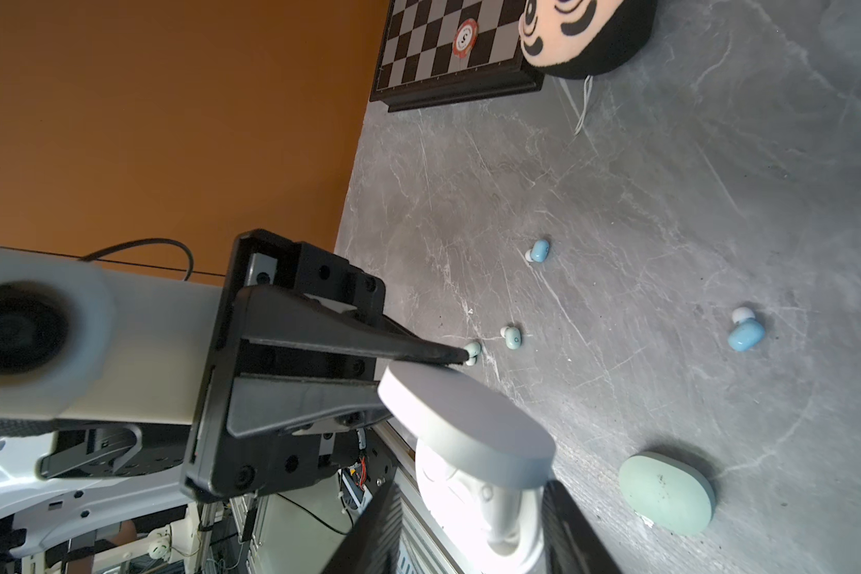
### Scanning the image from right to left, is the light blue earbud located at (748, 333) passed before the plush doll located at (580, 37)?
yes

### Would lifting the light blue earbud located at (748, 333) straight up in the picture leave it on the right side of the image?
yes

### Splitting the photo into two halves along a vertical line through the gripper, is the plush doll located at (580, 37) found in the left or right part?
right

